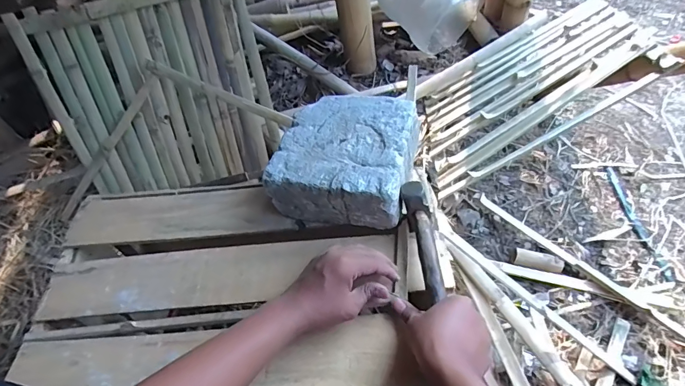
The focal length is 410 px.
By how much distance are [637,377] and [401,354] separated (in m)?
0.563

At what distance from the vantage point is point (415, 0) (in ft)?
4.038

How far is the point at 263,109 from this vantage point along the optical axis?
916 mm

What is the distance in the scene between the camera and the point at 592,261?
35.52 inches

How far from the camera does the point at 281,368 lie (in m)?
0.500

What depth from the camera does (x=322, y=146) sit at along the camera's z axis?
59.7 centimetres

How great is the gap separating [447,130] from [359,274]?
69.5 cm

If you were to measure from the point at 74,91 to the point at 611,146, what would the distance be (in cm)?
133.9

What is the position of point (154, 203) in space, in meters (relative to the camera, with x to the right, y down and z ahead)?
(-0.319, 0.017, 0.689)

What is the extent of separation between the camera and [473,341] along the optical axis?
16.67 inches

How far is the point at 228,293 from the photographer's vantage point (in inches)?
22.39

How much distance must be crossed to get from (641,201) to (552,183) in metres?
0.201

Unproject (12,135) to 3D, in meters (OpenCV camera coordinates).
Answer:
(-0.924, -0.161, 1.136)

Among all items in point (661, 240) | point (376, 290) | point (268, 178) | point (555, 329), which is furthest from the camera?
point (661, 240)

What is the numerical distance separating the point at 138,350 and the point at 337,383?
0.267 meters

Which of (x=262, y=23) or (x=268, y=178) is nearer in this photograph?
(x=268, y=178)

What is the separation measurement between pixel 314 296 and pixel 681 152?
111.9 cm

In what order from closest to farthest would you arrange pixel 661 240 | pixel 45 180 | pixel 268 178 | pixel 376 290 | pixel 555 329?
pixel 376 290
pixel 268 178
pixel 555 329
pixel 661 240
pixel 45 180

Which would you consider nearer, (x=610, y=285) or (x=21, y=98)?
(x=610, y=285)

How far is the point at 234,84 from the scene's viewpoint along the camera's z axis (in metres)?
0.951

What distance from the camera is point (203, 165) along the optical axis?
1044mm

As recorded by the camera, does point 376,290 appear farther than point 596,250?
No

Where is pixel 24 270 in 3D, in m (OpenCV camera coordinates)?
(-0.727, 0.177, 0.929)
